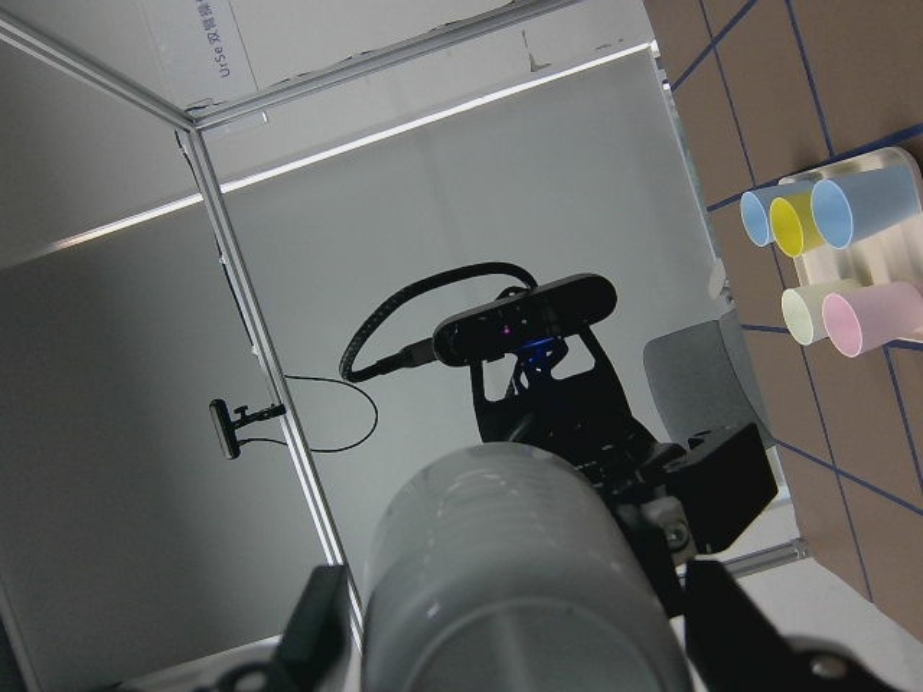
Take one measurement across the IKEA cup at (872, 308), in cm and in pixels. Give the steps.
Actual size ~ 6.4 cm
Edges: (869, 287), (879, 344)
Size in the image = sqrt((879 - 869)**2 + (344 - 287)**2) = 58 px
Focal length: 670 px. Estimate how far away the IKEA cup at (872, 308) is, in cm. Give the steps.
Depth = focal length * actual size / size in the image = 670 * 6.4 / 58 = 73.9 cm
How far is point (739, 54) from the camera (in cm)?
97.9
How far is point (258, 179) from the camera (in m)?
2.517
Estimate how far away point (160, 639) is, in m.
2.645
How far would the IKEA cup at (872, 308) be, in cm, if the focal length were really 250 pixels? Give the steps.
Depth = focal length * actual size / size in the image = 250 * 6.4 / 58 = 27.6 cm
